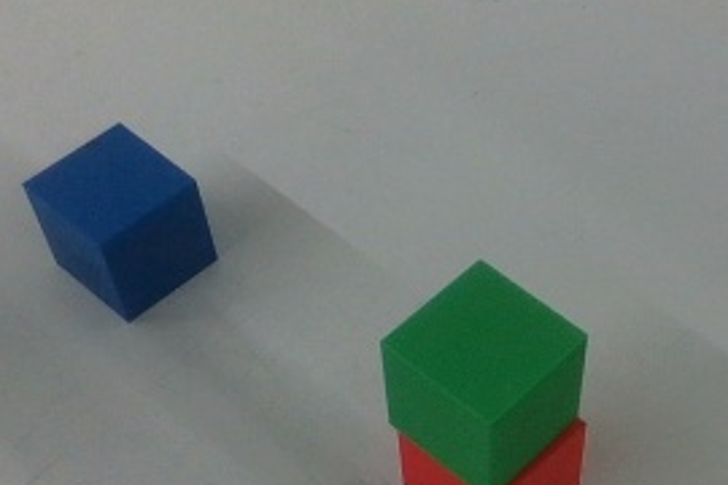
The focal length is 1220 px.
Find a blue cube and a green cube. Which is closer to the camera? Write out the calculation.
Blue cube: at (119, 211), depth ≈ 49.3 cm
Green cube: at (483, 351), depth ≈ 40.4 cm
Depths: 40.4 < 49.3
Closer to the camera: green cube
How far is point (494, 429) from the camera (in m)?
0.398
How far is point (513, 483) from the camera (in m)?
0.441
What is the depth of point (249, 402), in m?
0.508
